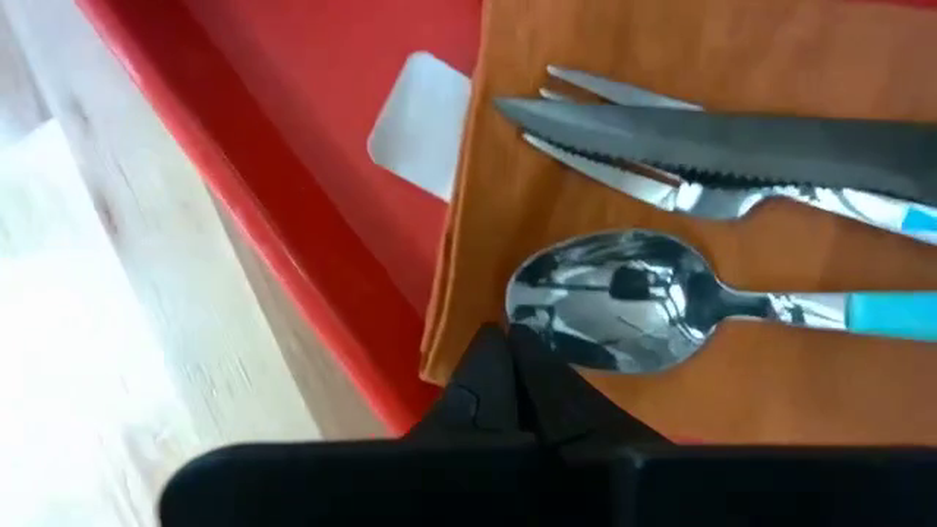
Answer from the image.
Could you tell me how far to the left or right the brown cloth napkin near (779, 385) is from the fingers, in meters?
Close to 0.073 meters right.
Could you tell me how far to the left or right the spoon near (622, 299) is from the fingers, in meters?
Close to 0.029 meters right.
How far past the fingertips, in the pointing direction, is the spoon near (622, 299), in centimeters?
It's 1.6 centimeters.
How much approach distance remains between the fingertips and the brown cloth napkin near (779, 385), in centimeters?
About 1.2 centimeters, forward only.
